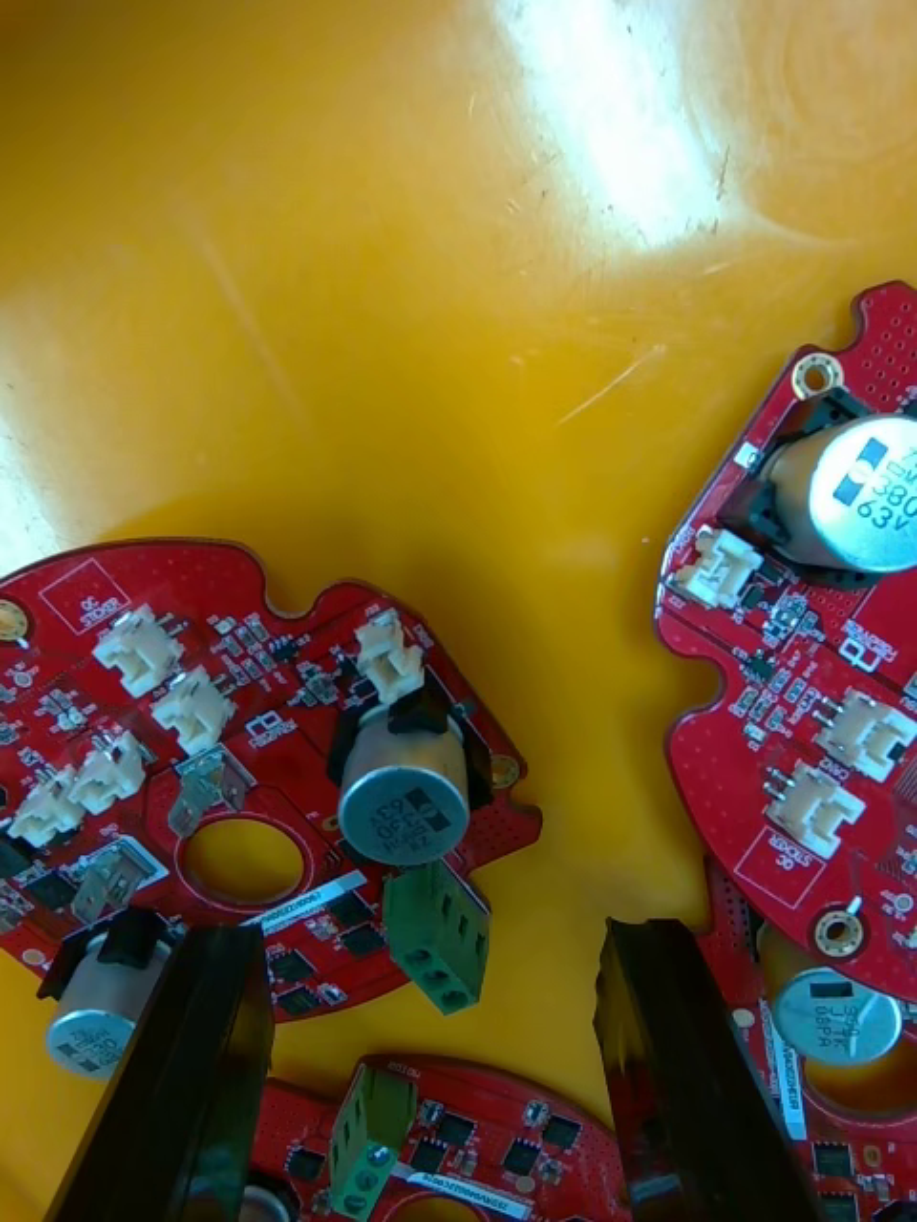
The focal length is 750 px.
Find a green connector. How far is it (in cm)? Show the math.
Location: (430, 927)
Opposite edges: (389, 878), (482, 984)
Size in pixels = √((482 - 389)² + (984 - 878)²) = 141 px
Actual size ≈ 2.1 cm
Distance from the camera = focal length × actual size / size in pixels = 750 × 2.1 / 141 = 11.2 cm
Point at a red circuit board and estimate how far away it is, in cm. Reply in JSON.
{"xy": [52, 694], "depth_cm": 10.1}
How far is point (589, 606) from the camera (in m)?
0.106
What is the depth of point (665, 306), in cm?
9.3
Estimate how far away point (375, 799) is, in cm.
8.9
